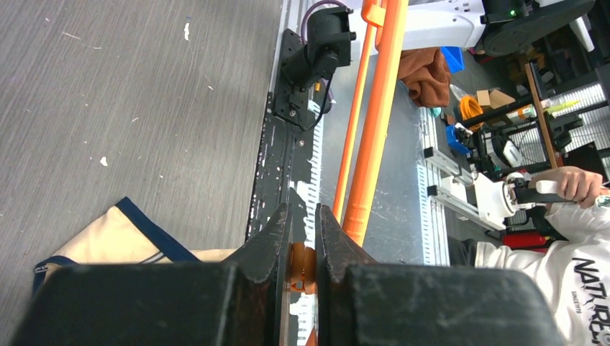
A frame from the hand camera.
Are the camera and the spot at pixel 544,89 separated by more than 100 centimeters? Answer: yes
